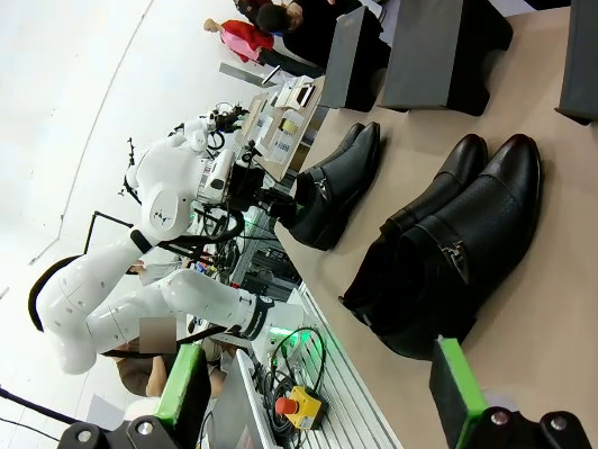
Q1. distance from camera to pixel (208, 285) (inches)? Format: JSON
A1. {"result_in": 40.0}

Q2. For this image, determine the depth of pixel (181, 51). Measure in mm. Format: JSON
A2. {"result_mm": 4219}

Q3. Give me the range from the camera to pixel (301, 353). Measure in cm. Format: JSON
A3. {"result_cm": 102.9}

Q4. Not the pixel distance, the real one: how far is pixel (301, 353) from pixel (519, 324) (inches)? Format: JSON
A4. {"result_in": 29.6}

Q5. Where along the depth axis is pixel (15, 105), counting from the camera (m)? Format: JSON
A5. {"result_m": 3.666}

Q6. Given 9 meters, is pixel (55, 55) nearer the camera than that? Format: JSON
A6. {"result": true}

